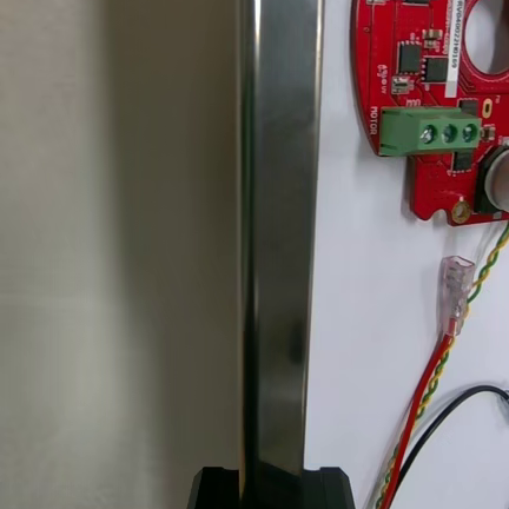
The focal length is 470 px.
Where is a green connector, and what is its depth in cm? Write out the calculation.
Pixel: (400, 131)
Edge pixels: (429, 107), (431, 152)
Size in the image = sqrt((431 - 429)^2 + (152 - 107)^2) = 45 px
Physical size: about 1.3 cm
Distance = focal length * physical size / size in the image = 470 * 1.3 / 45 = 13.6 cm
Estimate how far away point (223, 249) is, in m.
0.125
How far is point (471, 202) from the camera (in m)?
0.153
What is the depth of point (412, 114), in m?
0.128
